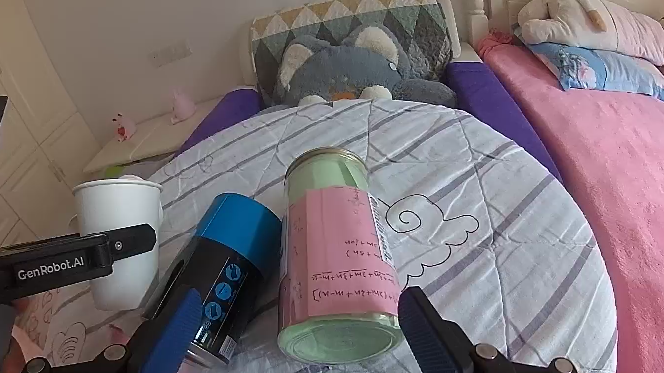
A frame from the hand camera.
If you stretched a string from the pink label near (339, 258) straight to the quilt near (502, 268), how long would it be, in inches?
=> 5 inches
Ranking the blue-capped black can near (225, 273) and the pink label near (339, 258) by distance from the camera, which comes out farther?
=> I think the blue-capped black can.
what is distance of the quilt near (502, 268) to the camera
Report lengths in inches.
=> Approximately 7 inches.
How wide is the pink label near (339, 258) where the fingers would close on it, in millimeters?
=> 55 millimeters
